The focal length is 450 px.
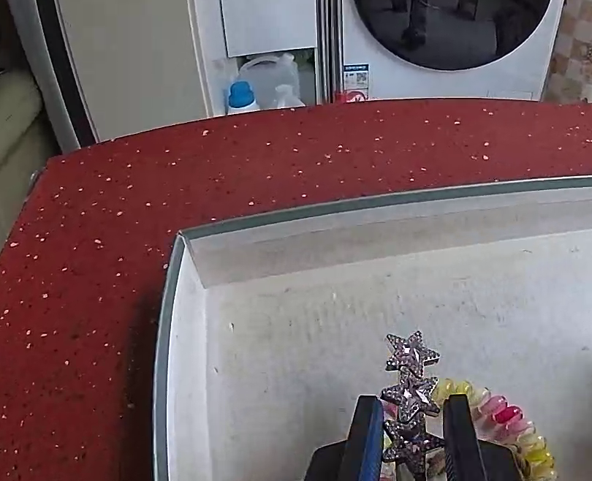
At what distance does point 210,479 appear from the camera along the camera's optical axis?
0.14m

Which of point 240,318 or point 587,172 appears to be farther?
point 587,172

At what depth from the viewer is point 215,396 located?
6.57 inches

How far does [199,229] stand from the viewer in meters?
0.19

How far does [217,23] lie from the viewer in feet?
3.30

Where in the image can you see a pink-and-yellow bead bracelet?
[520, 437]

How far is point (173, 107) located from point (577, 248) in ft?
2.65

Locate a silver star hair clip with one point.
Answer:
(409, 392)

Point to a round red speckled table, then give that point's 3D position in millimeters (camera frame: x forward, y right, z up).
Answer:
(66, 305), at (220, -126, -30)

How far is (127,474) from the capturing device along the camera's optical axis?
6.00 inches

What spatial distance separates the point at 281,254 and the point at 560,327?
0.12 m

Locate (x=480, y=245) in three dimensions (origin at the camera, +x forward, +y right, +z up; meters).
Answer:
(0.201, 0.087, -0.001)

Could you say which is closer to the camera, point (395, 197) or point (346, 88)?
point (395, 197)

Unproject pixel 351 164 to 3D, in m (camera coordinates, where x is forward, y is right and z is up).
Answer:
(0.266, 0.032, 0.046)

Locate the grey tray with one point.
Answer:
[167,348]

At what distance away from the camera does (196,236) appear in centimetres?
18.6

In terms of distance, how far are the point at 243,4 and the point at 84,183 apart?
87.4 centimetres

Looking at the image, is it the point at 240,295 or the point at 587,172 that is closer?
the point at 240,295

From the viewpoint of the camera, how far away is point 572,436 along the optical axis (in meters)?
0.13

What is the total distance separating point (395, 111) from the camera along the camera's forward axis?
30.7 centimetres

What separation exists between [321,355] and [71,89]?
0.87 metres
